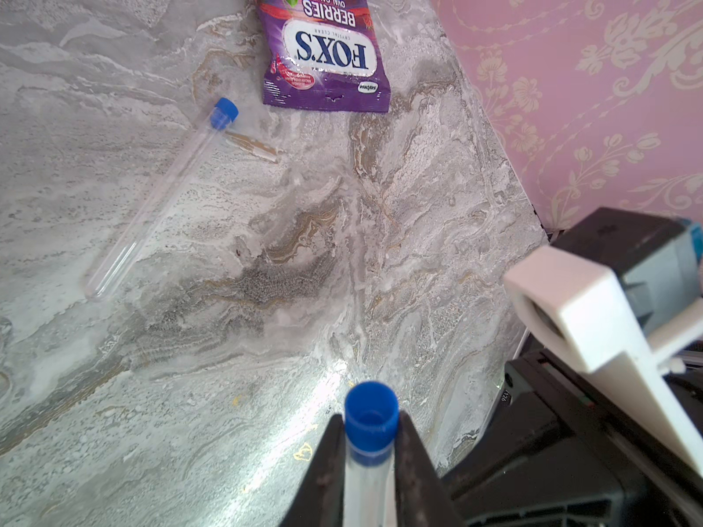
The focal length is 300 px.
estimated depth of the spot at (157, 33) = 228 mm
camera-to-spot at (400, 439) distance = 80 mm
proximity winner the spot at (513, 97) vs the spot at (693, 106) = The spot at (693, 106)
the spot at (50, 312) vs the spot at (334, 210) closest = The spot at (50, 312)
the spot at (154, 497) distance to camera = 209 mm
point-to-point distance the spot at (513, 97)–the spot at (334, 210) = 380 mm
